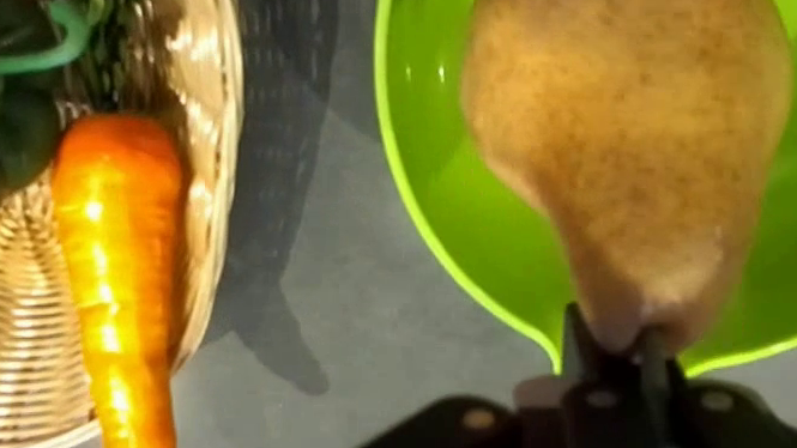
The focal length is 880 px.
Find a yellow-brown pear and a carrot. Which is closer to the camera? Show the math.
Yellow-brown pear: at (627, 54), depth: about 14.8 cm
Carrot: at (115, 182), depth: about 25.4 cm
Comparison: 14.8 < 25.4
Closer to the camera: yellow-brown pear
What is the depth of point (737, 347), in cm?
27.5
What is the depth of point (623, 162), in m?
0.146
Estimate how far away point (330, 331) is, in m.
0.356
